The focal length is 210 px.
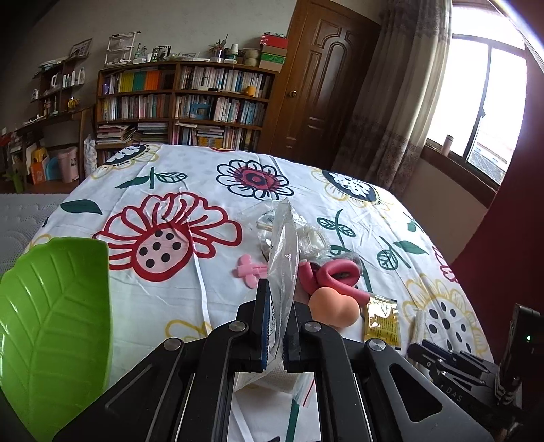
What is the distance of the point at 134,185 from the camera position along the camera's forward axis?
0.950 feet

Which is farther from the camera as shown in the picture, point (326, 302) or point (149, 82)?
point (149, 82)

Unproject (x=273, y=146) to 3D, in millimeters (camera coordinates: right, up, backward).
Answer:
(2, 806, -1891)

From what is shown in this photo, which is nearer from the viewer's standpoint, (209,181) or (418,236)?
(209,181)

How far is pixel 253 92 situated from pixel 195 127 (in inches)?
22.09

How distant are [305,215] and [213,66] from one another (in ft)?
5.439

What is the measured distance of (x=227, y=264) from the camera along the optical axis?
0.227 metres

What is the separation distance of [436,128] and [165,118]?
7.102 feet

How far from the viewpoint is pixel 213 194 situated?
321mm

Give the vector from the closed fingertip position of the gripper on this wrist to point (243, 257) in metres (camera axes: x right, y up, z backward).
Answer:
(-0.034, 0.004, -0.108)

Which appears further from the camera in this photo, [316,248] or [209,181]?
[209,181]

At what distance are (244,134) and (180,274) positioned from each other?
171.6cm

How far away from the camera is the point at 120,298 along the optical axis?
157 mm

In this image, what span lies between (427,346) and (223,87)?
1.873 meters

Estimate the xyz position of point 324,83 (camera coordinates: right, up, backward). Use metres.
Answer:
(0.487, 1.400, -1.589)

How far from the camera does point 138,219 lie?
0.237 m

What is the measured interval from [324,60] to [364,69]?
1.453 ft

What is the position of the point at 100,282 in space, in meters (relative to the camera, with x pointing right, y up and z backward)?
(-0.160, -0.048, -0.140)

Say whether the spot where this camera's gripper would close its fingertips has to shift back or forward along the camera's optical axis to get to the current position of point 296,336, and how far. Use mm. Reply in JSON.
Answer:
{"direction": "back", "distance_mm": 57}

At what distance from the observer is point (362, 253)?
0.301m

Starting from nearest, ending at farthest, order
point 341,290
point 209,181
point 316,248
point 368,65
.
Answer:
point 341,290, point 316,248, point 209,181, point 368,65

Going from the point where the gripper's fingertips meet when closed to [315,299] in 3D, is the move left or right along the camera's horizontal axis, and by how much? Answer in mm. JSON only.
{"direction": "right", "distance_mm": 41}

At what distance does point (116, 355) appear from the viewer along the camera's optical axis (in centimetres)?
11.5

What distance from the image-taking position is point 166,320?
158 millimetres

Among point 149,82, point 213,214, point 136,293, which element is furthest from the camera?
point 149,82

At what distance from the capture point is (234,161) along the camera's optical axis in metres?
0.434

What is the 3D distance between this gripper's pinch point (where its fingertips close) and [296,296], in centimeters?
9.7
